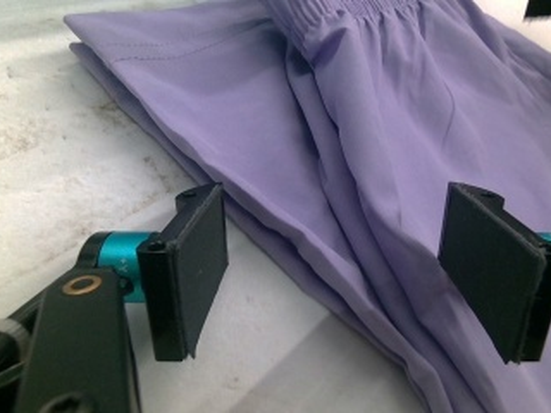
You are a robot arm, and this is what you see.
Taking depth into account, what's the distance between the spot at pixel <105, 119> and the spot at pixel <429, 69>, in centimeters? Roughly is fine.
13 centimeters

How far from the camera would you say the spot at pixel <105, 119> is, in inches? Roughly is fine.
5 inches

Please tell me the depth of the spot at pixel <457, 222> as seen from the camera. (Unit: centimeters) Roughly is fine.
9 centimeters

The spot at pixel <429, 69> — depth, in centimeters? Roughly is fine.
16 centimeters

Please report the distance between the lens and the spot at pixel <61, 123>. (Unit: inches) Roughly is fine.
4 inches

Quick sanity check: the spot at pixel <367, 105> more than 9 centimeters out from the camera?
yes

